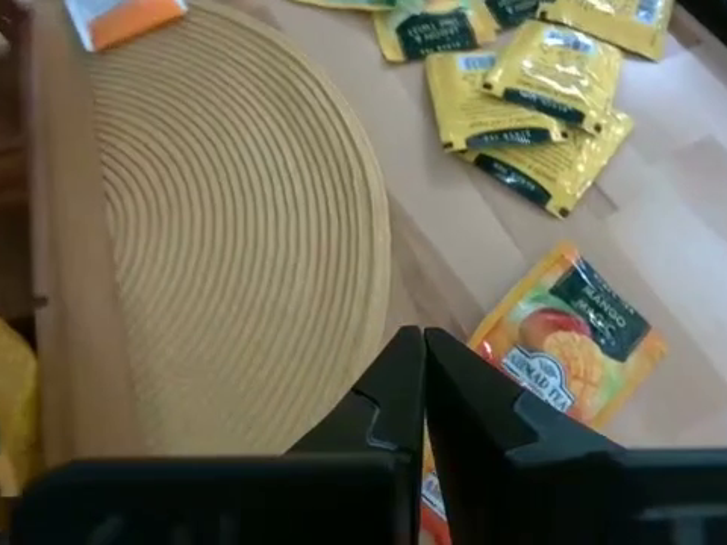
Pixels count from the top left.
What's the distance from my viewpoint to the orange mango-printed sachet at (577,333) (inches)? Approx. 8 inches.
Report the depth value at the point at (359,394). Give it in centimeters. Approx. 7 centimeters.
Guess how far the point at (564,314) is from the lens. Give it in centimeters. Approx. 21 centimeters.
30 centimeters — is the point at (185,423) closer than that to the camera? Yes.
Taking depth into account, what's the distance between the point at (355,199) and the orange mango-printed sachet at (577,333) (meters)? Approx. 0.12 meters.
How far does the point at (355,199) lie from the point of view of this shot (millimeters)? Approx. 243 millimeters.
